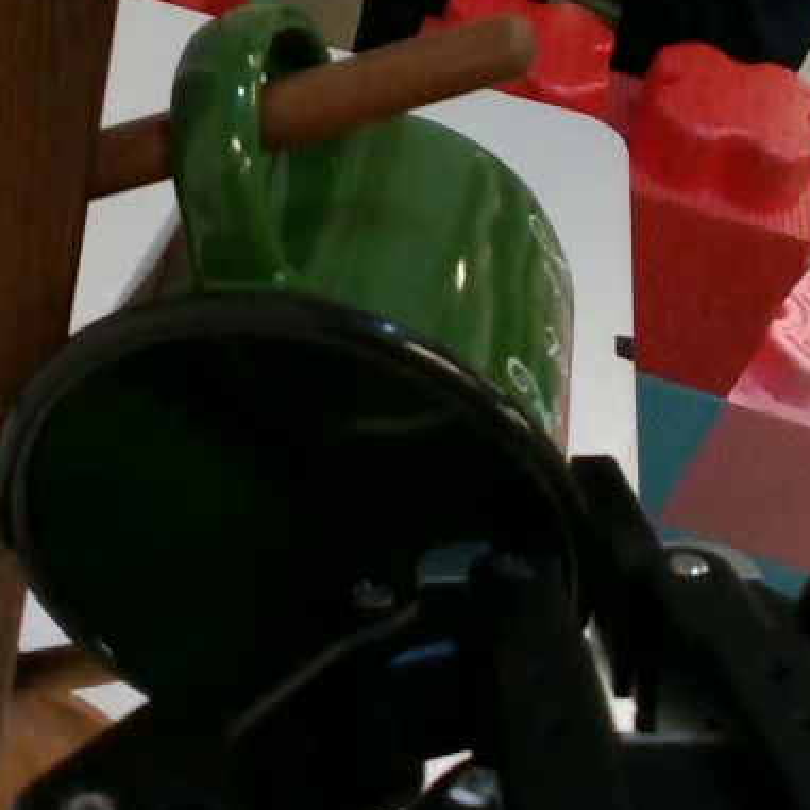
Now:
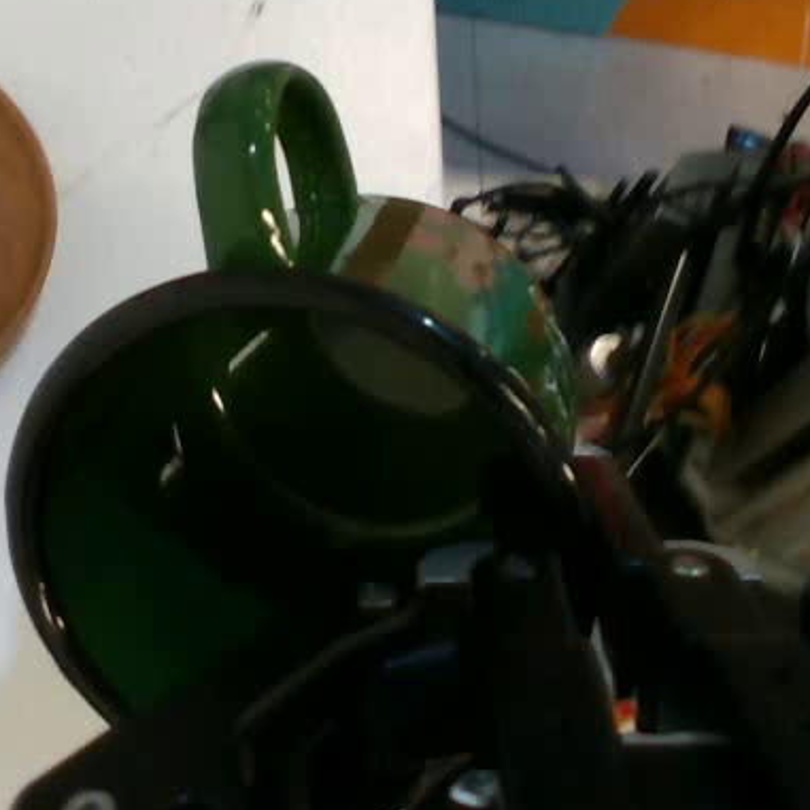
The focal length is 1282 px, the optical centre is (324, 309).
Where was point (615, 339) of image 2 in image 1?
out of view
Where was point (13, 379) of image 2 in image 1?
out of view
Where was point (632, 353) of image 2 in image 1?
out of view
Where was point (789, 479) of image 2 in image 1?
out of view
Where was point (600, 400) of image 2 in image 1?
out of view
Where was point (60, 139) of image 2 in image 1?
out of view
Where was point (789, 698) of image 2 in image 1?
on the gripper
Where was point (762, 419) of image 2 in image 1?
out of view
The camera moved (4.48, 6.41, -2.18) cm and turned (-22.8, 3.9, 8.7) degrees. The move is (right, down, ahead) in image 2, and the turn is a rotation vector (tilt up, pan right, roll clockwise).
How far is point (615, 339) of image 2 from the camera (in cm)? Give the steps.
Same point in image 1: out of view, so can't triangulate
Depth: about 82.0 cm
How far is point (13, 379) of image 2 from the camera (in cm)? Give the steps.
Same point in image 1: out of view, so can't triangulate
Depth: about 40.5 cm
